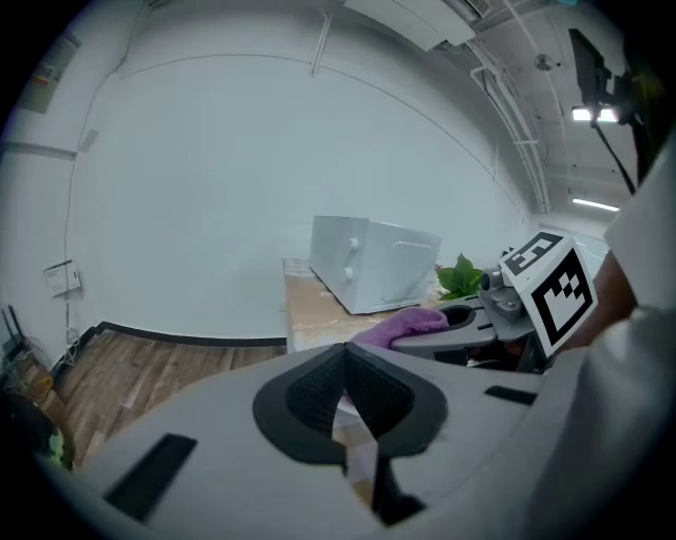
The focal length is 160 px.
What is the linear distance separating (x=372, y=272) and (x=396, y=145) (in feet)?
3.999

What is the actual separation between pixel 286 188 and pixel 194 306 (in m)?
1.016

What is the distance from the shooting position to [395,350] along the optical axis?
0.147 m

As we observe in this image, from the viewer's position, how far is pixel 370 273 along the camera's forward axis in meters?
0.379

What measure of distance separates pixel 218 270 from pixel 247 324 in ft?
1.455

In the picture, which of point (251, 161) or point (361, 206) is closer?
point (251, 161)

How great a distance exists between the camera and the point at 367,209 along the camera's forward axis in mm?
1105

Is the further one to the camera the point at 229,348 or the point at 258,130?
the point at 229,348

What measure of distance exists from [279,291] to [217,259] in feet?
1.500

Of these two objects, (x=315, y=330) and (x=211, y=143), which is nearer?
(x=315, y=330)

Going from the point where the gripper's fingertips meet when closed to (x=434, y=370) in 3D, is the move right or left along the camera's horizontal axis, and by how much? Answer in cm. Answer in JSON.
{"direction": "right", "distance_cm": 3.7}

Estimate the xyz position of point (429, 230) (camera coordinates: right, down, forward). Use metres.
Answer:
(0.854, -0.348, 1.390)

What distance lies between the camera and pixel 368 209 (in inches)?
43.65

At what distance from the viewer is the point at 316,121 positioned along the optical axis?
31.57 inches

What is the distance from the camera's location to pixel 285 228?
95.3 centimetres

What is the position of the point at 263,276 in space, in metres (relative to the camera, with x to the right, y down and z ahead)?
(-0.502, 0.067, 0.990)

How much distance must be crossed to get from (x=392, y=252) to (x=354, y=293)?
0.140 m

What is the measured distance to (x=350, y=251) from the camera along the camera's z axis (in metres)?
0.389

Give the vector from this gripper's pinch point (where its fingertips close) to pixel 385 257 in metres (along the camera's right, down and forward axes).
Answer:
(0.102, -0.075, 0.271)

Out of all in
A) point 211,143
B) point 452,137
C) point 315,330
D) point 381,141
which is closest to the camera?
point 315,330

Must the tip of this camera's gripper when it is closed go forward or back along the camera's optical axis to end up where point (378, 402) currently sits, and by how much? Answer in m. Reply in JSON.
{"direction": "back", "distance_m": 0.046}

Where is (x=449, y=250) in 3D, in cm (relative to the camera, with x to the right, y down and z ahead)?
(123.7, -18.4, 159.4)

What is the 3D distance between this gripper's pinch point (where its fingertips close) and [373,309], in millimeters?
329

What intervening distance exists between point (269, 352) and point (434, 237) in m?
1.274

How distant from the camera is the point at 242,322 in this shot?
102.1 cm

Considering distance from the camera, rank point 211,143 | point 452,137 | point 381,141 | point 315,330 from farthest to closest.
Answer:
point 452,137, point 381,141, point 211,143, point 315,330

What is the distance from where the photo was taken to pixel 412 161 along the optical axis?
1116 millimetres
